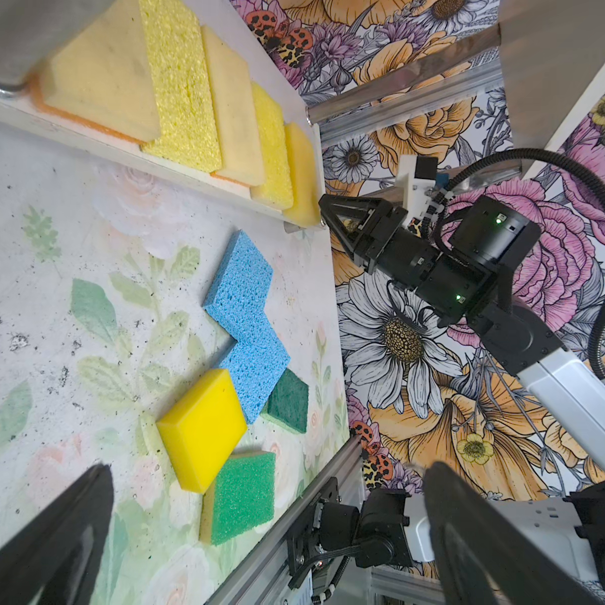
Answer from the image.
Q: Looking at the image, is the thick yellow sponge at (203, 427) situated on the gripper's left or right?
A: left
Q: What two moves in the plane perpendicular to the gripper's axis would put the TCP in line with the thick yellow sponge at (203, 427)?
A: left by 6 centimetres / down by 15 centimetres
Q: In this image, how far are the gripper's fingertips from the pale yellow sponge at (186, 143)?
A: 23 centimetres
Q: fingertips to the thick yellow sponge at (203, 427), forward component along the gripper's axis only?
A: 16 centimetres
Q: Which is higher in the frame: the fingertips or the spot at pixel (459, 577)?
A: the fingertips
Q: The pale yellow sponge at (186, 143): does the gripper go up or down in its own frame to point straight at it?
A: up
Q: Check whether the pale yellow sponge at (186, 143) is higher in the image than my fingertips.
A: yes
